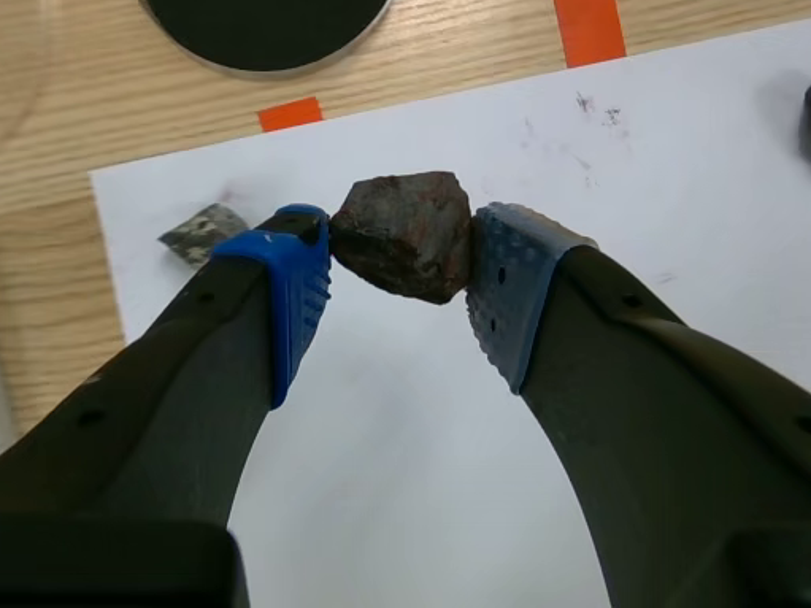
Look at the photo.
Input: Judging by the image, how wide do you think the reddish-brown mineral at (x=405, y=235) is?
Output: approximately 3.2 centimeters
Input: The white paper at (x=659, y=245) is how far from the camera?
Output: approximately 20.6 centimeters
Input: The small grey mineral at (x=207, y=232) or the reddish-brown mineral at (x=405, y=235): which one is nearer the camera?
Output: the reddish-brown mineral
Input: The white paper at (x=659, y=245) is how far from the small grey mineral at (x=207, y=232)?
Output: approximately 14.6 centimeters
